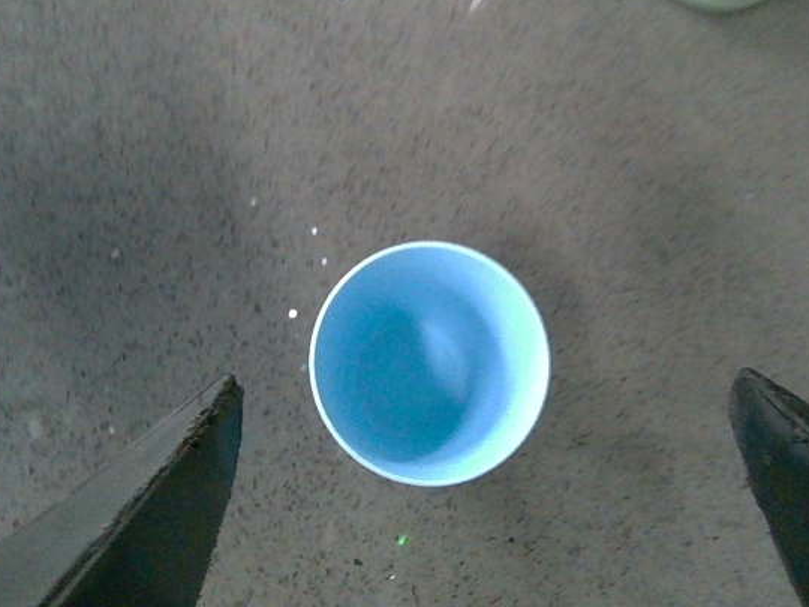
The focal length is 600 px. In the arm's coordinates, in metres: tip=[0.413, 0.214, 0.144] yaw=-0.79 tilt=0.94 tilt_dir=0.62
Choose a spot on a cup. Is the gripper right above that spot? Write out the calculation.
Cup: at (429, 363)
Going straight down, the gripper lands at: (376, 447)
Error right in the image ≈ 0.032 m
Error up in the image ≈ 0.043 m
Image right, in the arm's axes = (cos(yaw), sin(yaw)) = (cos(-0.79), sin(-0.79)) = (0.704, -0.710)
Image up, in the arm's axes = (-sin(yaw), cos(yaw)) = (0.710, 0.704)
Move = error right × image right + error up × image up = 0.032 × (0.704, -0.710) + 0.043 × (0.710, 0.704) = (0.053, 0.008) m
Target = tip + move = (0.413, 0.214) + (0.053, 0.008) = (0.466, 0.222) m
Distance to move = √(0.053² + 0.008²) = 0.054 m
Lined up (within 0.02 m)? 0.054 ≥ 0.02, so no
